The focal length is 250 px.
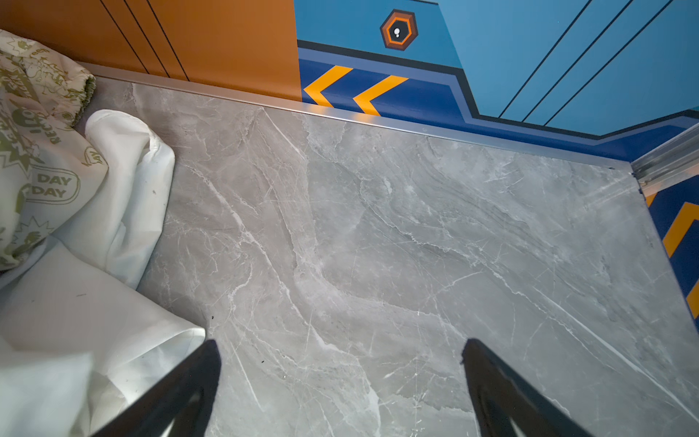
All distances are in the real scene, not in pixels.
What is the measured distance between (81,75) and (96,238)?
0.891 feet

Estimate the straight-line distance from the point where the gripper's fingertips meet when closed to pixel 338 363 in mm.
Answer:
186

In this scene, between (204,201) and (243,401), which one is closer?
(243,401)

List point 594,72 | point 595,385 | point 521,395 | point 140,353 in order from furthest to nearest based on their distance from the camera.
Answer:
point 594,72
point 595,385
point 140,353
point 521,395

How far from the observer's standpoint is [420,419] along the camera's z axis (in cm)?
23.8

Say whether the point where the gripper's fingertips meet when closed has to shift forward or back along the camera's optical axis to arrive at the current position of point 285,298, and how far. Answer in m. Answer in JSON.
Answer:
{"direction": "forward", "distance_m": 0.182}

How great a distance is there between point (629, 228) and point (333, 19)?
484mm

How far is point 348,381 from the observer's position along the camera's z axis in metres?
0.25

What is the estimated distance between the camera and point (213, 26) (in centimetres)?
34.7

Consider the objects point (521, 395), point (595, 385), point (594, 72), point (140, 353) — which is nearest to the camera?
point (521, 395)

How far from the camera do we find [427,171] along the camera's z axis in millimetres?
359

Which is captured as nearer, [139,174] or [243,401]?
[243,401]

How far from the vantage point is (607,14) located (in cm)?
26.5

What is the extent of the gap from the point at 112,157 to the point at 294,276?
24.1 cm

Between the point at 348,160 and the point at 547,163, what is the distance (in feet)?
1.01

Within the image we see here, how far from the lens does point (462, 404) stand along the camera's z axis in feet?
0.81

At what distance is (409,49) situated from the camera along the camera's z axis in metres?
0.33

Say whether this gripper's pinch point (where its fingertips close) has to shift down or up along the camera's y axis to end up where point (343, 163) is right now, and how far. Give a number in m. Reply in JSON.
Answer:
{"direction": "up", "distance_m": 0.115}

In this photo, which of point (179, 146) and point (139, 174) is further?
point (179, 146)

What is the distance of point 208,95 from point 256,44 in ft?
0.37

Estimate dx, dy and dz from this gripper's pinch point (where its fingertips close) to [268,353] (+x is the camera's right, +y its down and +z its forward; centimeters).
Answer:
(-7.5, 8.6, 15.9)

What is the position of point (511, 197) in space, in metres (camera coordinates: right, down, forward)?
(0.242, -0.018, 0.350)

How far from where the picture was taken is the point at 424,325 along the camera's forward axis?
0.896 ft

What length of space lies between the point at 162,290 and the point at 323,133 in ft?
0.92

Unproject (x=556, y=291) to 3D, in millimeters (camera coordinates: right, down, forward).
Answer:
(262, 91, 298)

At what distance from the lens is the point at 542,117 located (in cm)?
38.0

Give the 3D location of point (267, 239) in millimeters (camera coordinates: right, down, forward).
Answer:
(-91, 32, 302)
